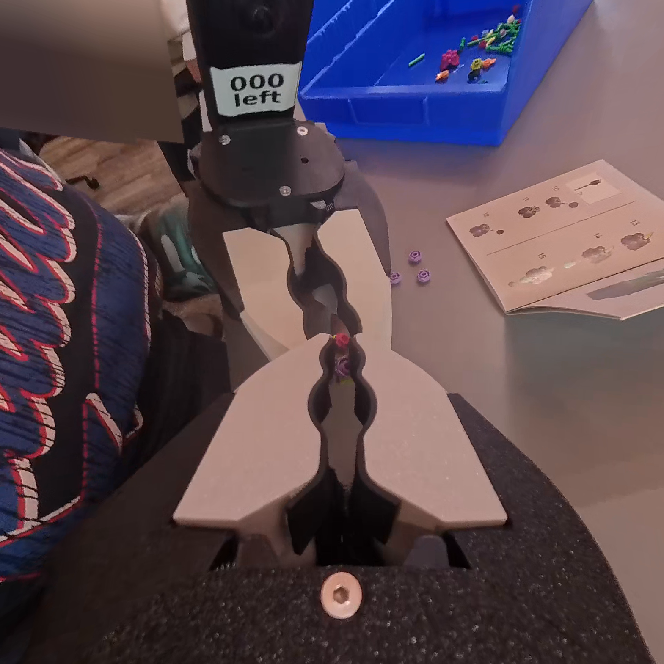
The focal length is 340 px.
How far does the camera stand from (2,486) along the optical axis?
148 millimetres

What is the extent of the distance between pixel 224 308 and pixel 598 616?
28.7cm

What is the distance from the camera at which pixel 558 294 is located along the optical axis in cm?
20.2

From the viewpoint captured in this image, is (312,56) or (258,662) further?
(312,56)

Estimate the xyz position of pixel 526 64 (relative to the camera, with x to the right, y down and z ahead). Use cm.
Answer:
(14.6, -19.7, 26.4)

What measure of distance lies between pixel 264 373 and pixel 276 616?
0.066m

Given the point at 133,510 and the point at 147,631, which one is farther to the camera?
the point at 133,510

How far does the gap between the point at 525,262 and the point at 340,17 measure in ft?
1.067

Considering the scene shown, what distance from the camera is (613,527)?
0.136 m

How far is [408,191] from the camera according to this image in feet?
1.005

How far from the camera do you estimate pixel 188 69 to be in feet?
2.595

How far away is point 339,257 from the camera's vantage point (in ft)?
0.544

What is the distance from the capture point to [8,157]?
8.73 inches

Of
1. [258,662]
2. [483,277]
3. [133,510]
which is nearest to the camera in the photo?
[258,662]

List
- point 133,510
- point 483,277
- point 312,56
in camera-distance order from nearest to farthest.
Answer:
1. point 133,510
2. point 483,277
3. point 312,56

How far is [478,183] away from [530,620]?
30.4 centimetres

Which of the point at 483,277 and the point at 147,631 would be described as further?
the point at 483,277

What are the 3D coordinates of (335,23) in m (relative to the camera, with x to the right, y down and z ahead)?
(0.006, -0.302, 0.366)

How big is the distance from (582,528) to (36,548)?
0.214 metres

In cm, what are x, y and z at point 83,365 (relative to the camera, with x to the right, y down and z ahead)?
(-13.4, 2.0, 19.2)

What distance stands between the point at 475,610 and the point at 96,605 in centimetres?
5.7

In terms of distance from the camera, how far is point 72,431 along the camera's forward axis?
0.178 metres

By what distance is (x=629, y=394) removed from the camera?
163mm
